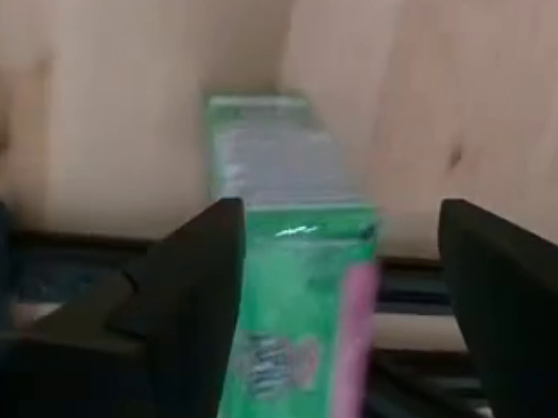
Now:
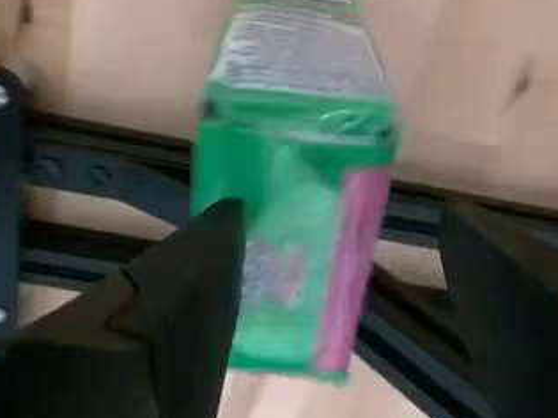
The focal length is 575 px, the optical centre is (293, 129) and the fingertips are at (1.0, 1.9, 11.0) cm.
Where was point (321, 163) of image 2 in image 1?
[312, 264]
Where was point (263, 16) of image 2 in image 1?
[241, 135]
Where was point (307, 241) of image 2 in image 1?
[314, 333]
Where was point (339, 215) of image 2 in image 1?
[338, 308]
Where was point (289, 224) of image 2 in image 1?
[298, 320]
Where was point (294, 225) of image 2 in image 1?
[303, 321]
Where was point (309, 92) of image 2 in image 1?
[294, 206]
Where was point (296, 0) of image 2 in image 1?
[261, 112]
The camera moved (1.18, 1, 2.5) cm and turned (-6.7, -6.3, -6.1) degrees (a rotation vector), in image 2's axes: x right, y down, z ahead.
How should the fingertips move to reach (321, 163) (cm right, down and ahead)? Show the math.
Same point in image 1: (312, 264)
Lens distortion: small
Corrected for the turn = (312, 264) rotated by (6.7, 6.3, 6.1) degrees = (364, 200)
Shift in x = 364 - 321 = 43 px
Pixels from centre = 364 - 293 = 71 px
Depth = (focal length * move right - pixels from centre * move ahead) / shift = (575 * 1.18 - 71 * 2.5) / 43 = (678.5 - 177.5) / 43 = 501 / 43 = 11.7 cm
Right of the camera = (x - centre x) * depth / focal length = (321 - 293) * 11.7 / 575 = 0.6 cm
Down from the camera = (y - centre y) * depth / focal length = (163 - 129) * 11.7 / 575 = 0.7 cm
From the fingertips = (right, down, depth) - fingertips = (0.6, 0.7, 11.7) - (1.0, 1.9, 11.0) = (-0.4, -1.2, 0.7) cm
Between the fingers? maybe
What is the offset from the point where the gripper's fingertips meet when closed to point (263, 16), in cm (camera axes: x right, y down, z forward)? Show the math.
Same point in image 1: (241, 135)
Lens distortion: small
Corrected for the turn = (241, 135) rotated by (6.7, 6.3, 6.1) degrees = (307, 65)
Shift in y = 65 - 16 = 49 px
Pixels from centre = 65 - 129 = -64 px
Depth = (focal length * move down - pixels from centre * move ahead) / shift = (575 * 1 - (-64) * 2.5) / 49 = (575 - (-160)) / 49 = 735 / 49 = 15.0 cm
Right of the camera = (x - centre x) * depth / focal length = (263 - 293) * 15.0 / 575 = -0.8 cm
Down from the camera = (y - centre y) * depth / focal length = (16 - 129) * 15.0 / 575 = -2.9 cm
From the fingertips = (right, down, depth) - fingertips = (-0.8, -2.9, 15.0) - (1.0, 1.9, 11.0) = (-1.8, -4.8, 4.0) cm
Between the fingers? no
